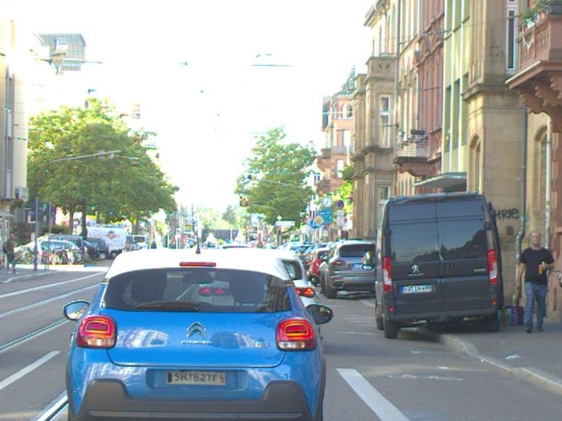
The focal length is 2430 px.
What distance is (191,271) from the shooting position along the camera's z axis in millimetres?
15648

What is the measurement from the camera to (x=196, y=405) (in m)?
15.1

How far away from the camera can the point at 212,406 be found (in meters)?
15.1

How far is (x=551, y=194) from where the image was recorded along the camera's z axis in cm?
5454

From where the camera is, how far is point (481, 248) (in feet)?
139

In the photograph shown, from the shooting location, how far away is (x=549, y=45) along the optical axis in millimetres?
45654

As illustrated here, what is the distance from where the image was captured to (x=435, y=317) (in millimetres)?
42338
